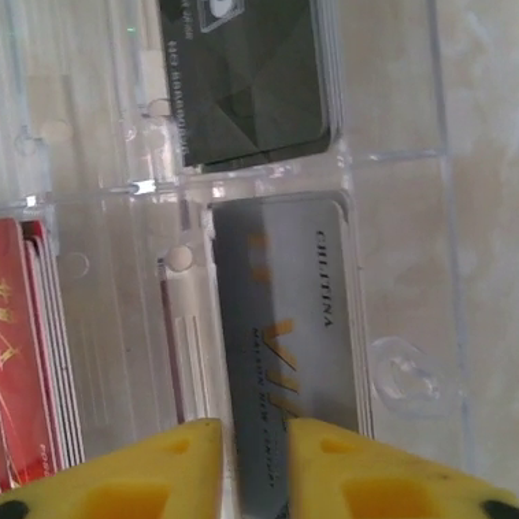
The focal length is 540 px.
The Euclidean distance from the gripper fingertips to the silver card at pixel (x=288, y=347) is two centimetres.
